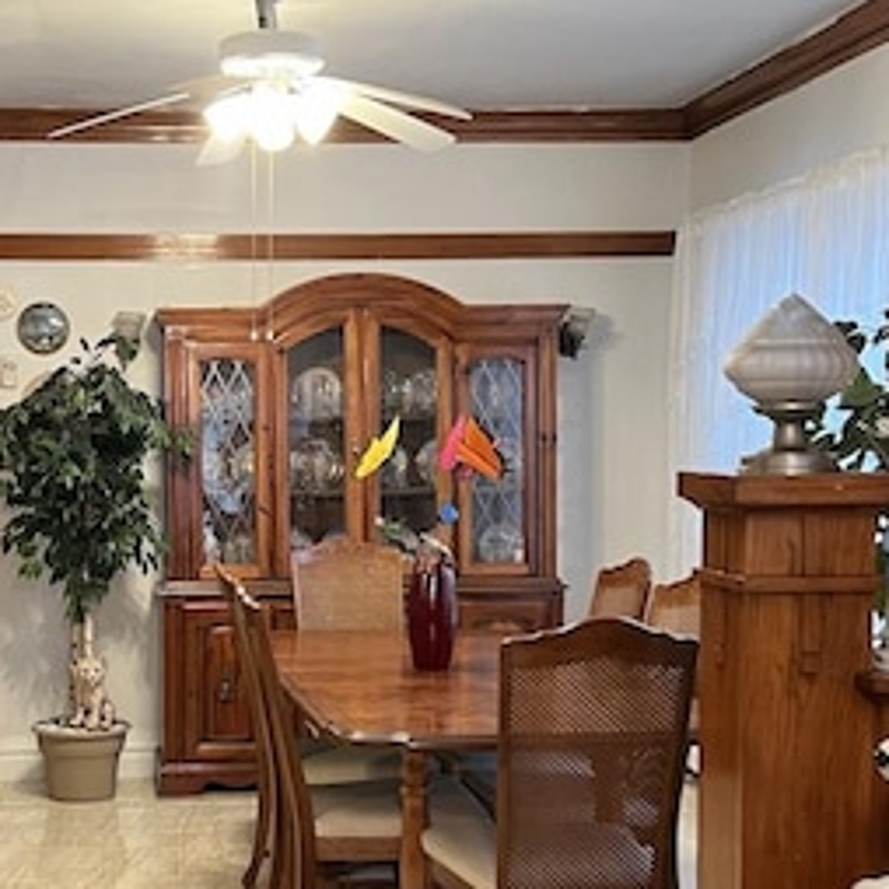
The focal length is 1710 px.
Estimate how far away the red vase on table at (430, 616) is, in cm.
457.4
